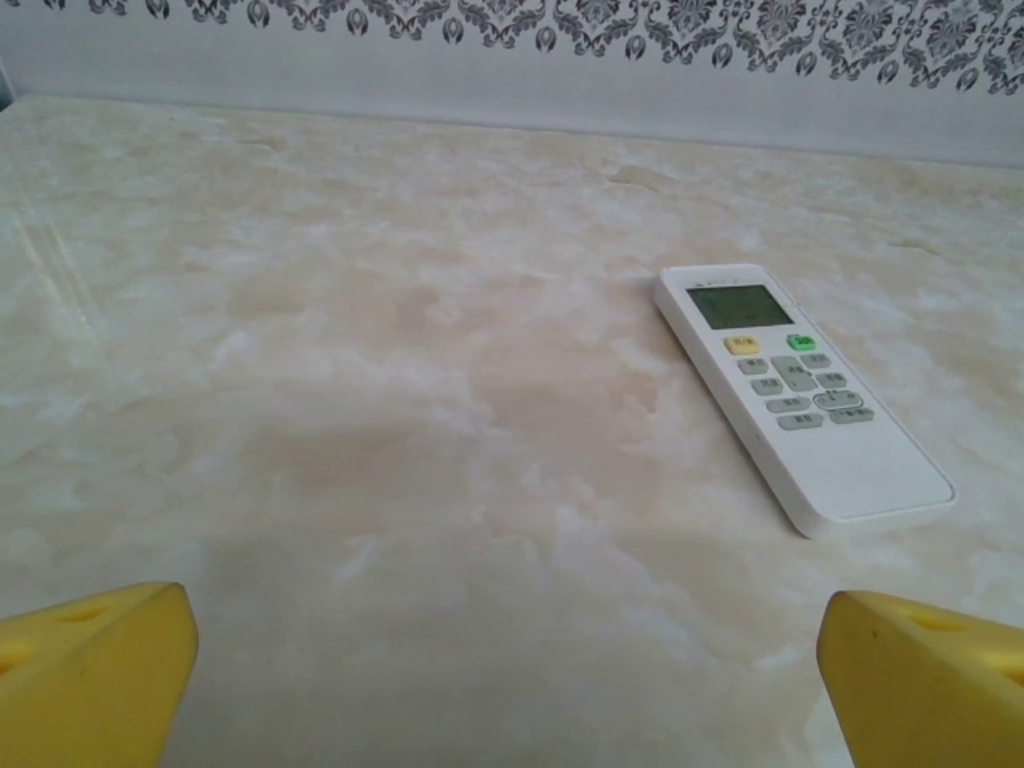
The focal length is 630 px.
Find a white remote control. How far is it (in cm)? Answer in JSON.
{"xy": [844, 468], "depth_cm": 20.1}
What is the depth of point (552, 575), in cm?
18.2
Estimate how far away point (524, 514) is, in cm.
19.5
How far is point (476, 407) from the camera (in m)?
0.227
